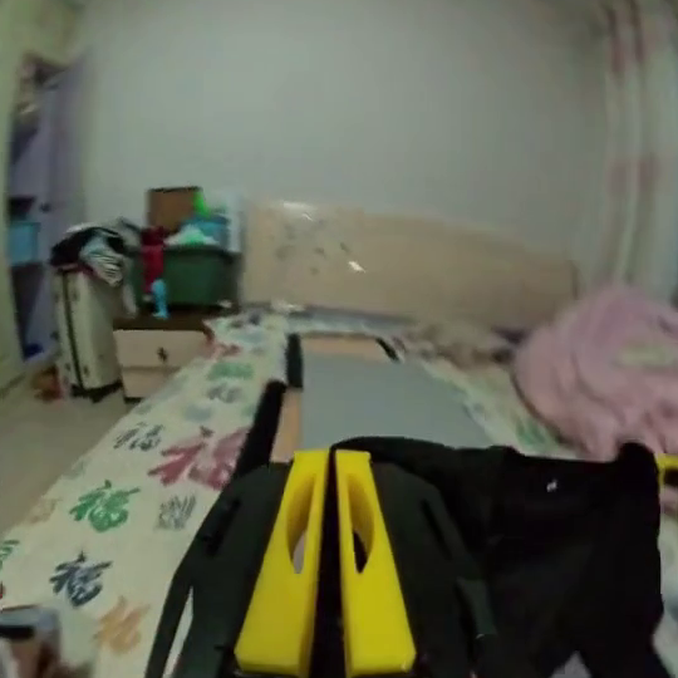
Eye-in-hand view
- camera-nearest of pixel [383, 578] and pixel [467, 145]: pixel [383, 578]
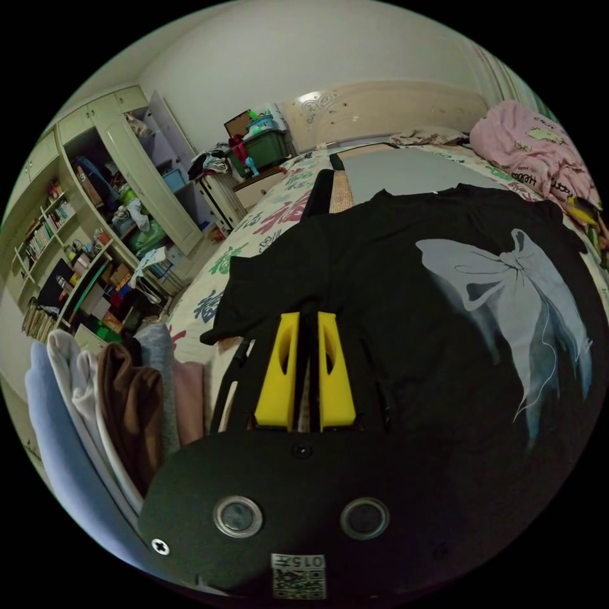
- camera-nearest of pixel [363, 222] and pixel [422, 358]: pixel [422, 358]
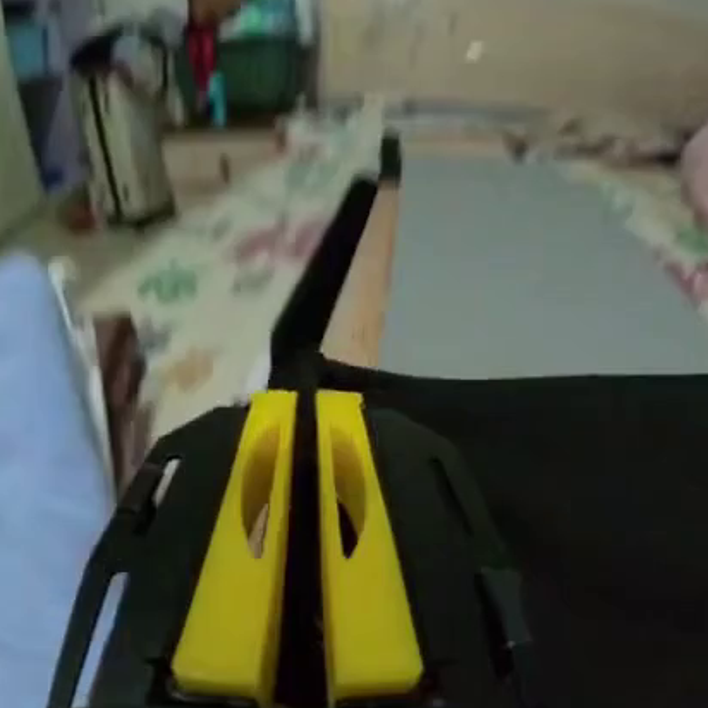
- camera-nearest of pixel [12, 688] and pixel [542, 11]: pixel [12, 688]
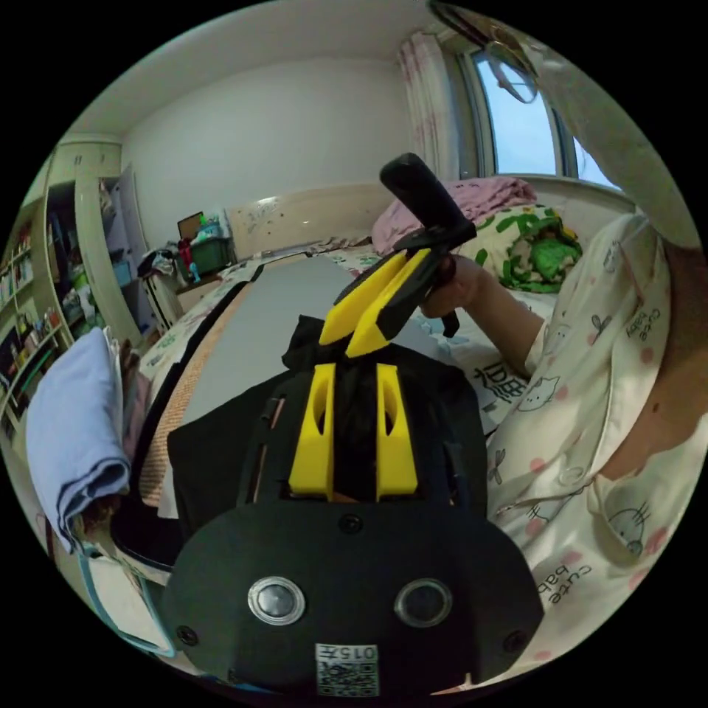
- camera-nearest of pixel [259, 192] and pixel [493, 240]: pixel [493, 240]
